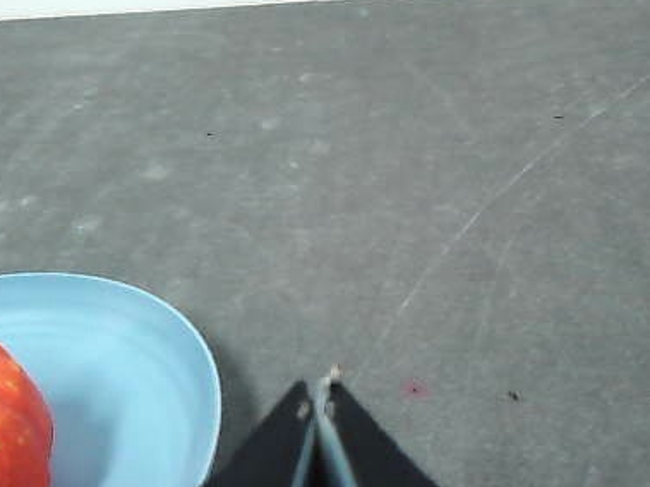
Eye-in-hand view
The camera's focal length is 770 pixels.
Which has more distance from the camera: pixel <354, 182> or pixel <201, 9>?
Pixel <201, 9>
Checking: how far is pixel <201, 9> from pixel <210, 335>?
485 mm
Pixel <354, 182> is how far from pixel <340, 52>?
211 mm
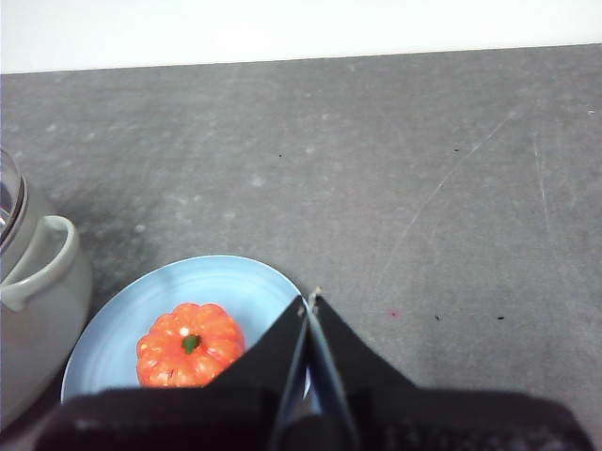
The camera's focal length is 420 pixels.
Which has more distance from the camera: pixel <284, 316> or pixel <563, 21>?
Pixel <563, 21>
Checking: how far is pixel <563, 21> from pixel <250, 21>?
504 mm
Pixel <304, 432> is how far from pixel <424, 98>?
597 mm
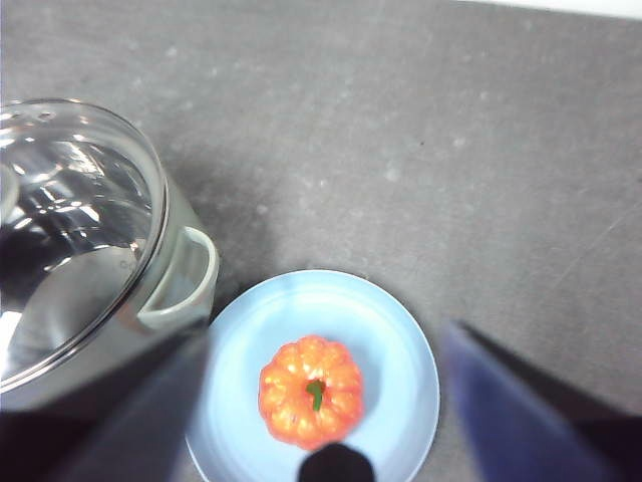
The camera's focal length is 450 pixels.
Which has more distance from the camera: pixel <529, 262> or pixel <197, 336>?
Pixel <529, 262>
Checking: how far is pixel <99, 90> from pixel <321, 163>?
315 mm
Pixel <243, 85> is how far from pixel <215, 227>?
213 mm
